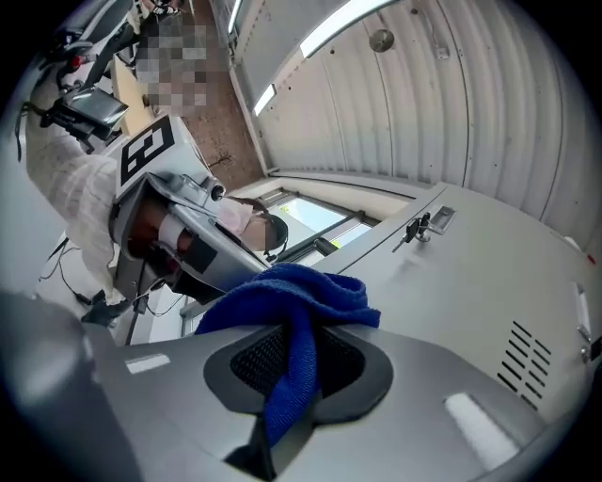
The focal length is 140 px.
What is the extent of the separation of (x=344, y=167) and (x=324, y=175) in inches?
12.64

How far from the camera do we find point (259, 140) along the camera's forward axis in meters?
3.383

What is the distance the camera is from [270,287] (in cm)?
8.8

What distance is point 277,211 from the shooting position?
2.523 metres

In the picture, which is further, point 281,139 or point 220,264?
point 281,139

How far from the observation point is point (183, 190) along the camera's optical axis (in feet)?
0.286

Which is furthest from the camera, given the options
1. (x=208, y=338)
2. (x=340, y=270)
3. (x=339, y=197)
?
(x=339, y=197)

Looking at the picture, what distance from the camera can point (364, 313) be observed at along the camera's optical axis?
0.086 m

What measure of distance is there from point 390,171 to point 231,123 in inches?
161.40

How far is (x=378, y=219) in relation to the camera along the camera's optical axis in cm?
144.9

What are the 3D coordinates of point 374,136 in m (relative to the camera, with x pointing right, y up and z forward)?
(0.798, 1.143, 1.235)

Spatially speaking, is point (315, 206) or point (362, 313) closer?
point (362, 313)

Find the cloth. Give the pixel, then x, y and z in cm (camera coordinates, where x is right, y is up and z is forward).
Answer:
[293,297], at (-0.5, -3.6, 8.9)

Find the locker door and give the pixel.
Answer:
(489,283)

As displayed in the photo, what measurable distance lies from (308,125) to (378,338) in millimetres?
2705

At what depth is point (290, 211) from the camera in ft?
7.905

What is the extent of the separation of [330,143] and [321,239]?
1.509 meters

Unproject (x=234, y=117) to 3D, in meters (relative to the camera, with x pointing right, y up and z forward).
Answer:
(-1.802, 3.383, 2.898)

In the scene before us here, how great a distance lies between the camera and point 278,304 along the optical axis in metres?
0.088
